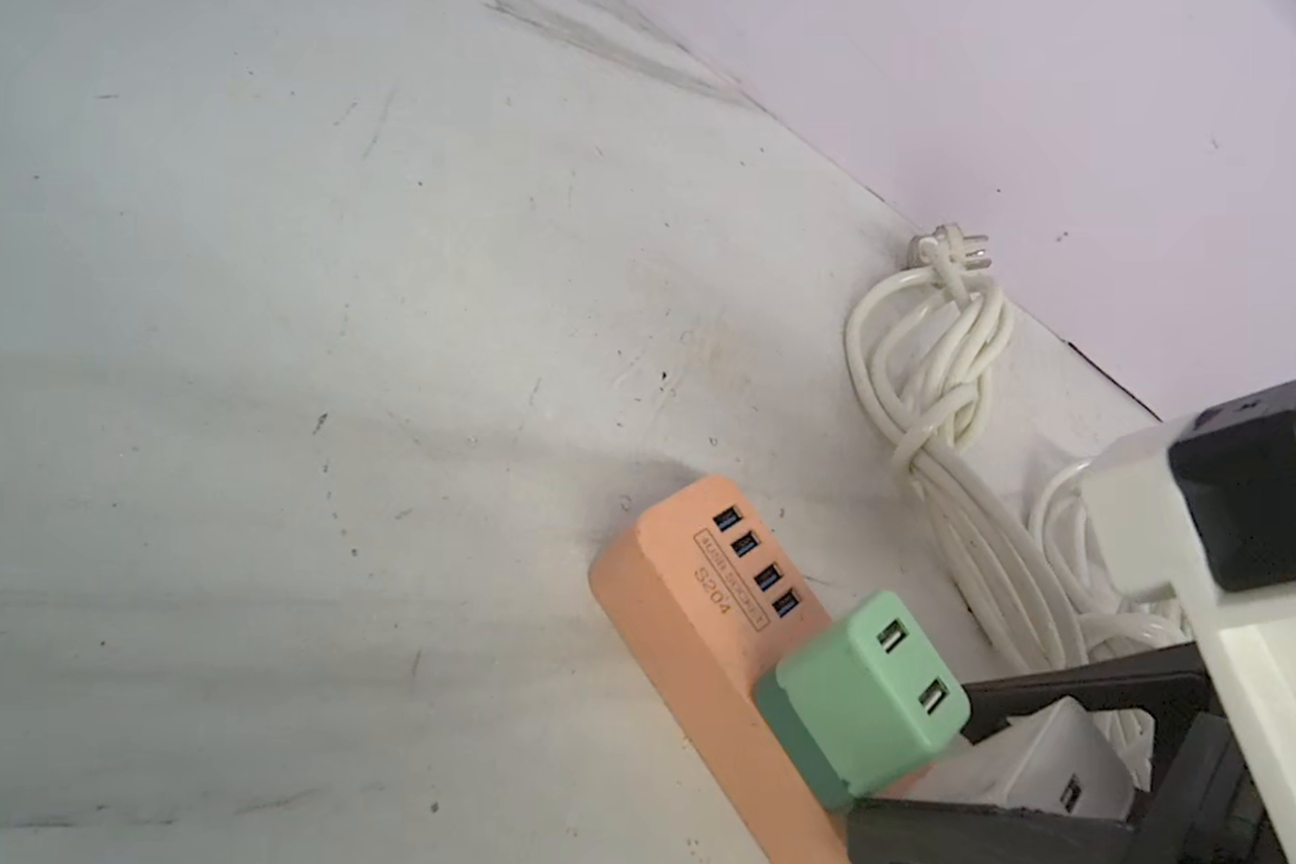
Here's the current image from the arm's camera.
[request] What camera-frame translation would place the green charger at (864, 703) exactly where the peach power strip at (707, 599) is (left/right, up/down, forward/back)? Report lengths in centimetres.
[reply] left: 4.4 centimeters, up: 2.0 centimeters and forward: 3.7 centimeters
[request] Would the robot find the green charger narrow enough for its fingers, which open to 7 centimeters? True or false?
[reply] true
